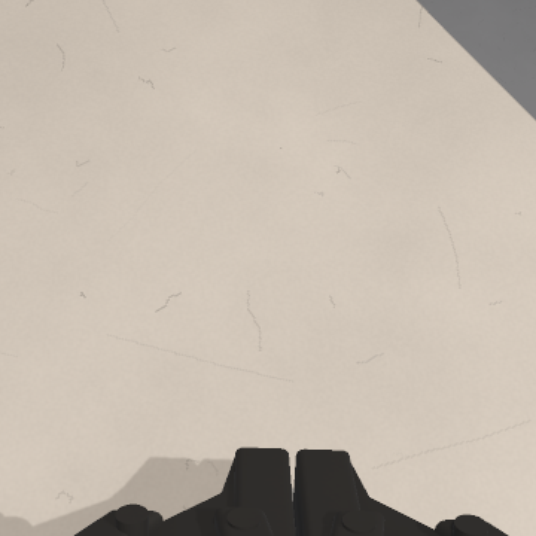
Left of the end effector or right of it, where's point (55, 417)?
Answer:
Left
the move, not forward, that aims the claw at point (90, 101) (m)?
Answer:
Left: 0.041 metres, then up: 0.048 metres
